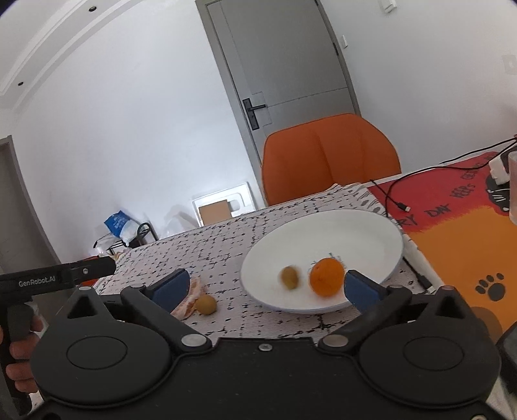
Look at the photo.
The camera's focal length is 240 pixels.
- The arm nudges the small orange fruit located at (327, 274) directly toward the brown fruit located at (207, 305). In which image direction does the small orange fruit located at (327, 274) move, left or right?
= left
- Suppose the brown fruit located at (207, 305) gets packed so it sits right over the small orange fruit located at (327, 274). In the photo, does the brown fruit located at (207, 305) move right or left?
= right
